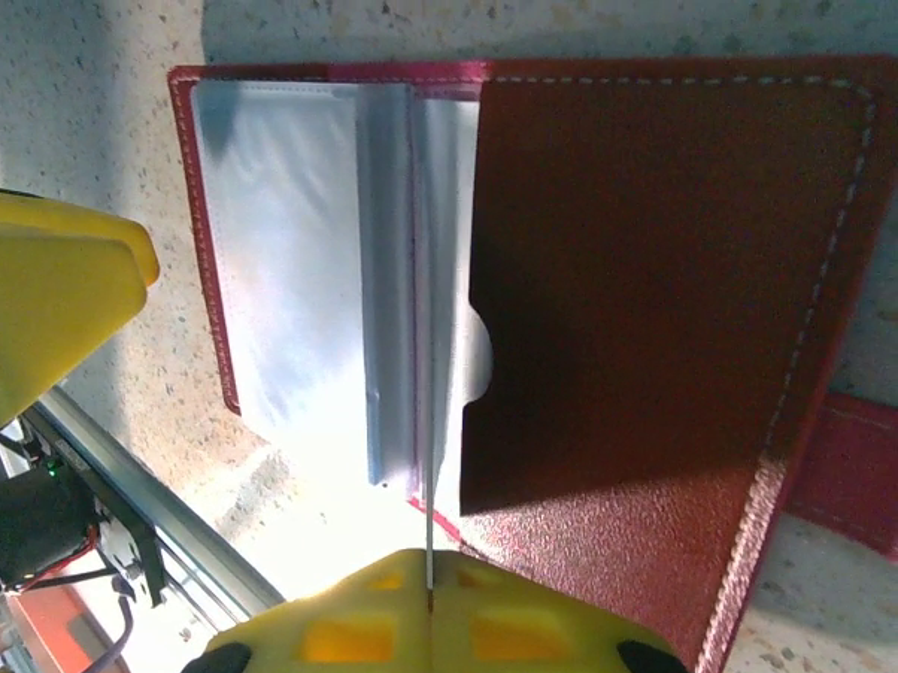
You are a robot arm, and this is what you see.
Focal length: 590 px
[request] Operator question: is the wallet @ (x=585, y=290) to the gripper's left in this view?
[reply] no
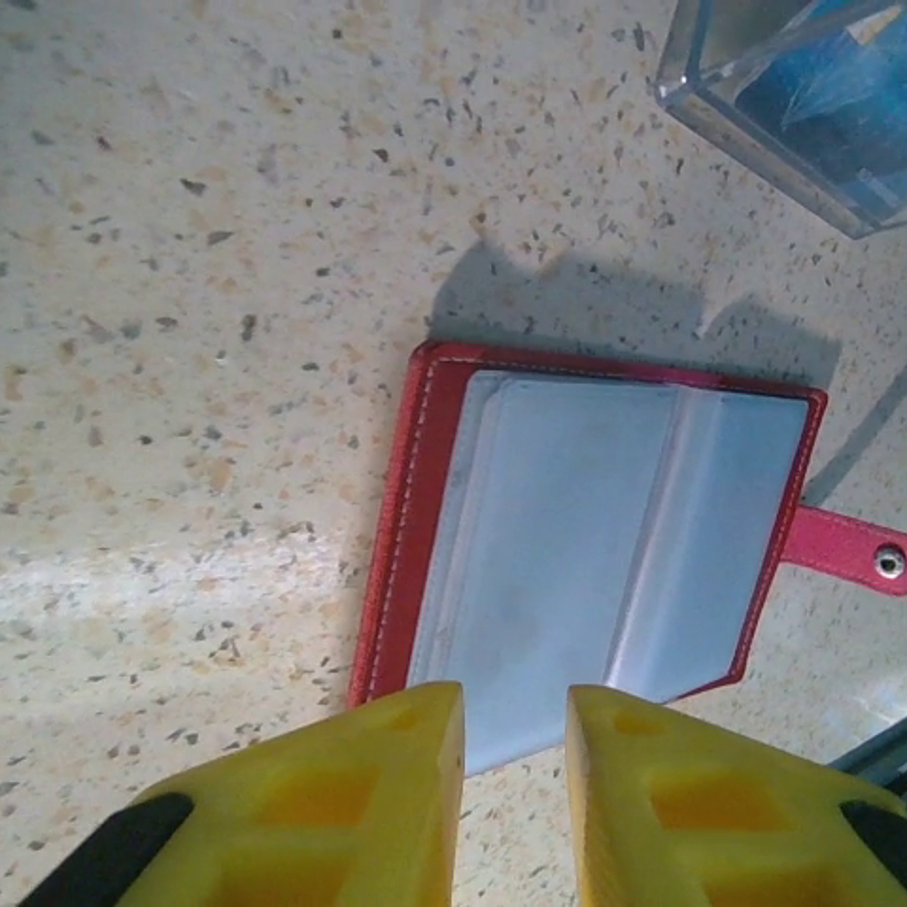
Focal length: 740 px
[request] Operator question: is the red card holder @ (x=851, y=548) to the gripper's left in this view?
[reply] no
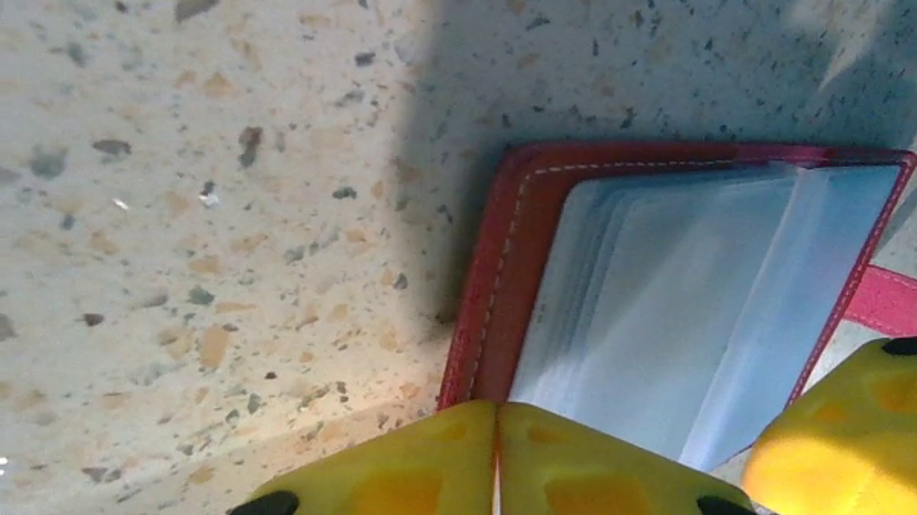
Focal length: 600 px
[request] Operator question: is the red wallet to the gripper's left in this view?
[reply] no
